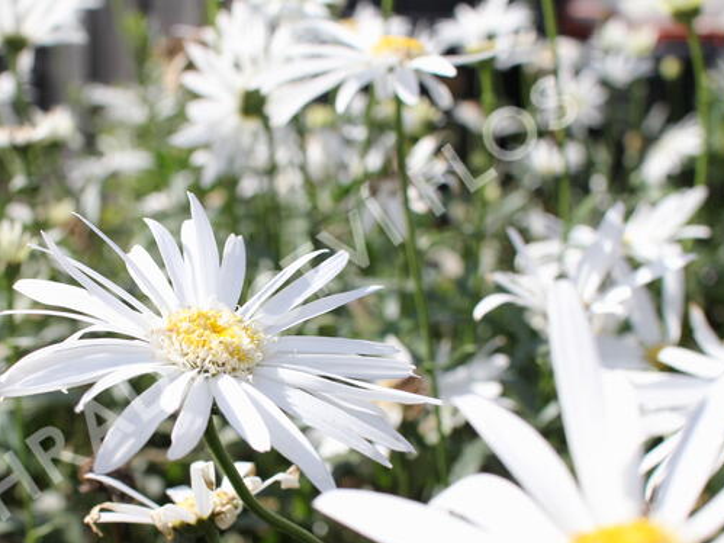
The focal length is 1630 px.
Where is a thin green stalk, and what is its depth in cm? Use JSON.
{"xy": [417, 280], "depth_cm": 46.4}
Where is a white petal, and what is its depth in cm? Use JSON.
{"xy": [592, 414], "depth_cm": 29.5}
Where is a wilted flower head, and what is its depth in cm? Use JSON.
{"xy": [186, 500], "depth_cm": 35.0}
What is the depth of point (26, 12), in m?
0.59
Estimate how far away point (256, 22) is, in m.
0.57
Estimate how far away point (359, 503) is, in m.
0.28
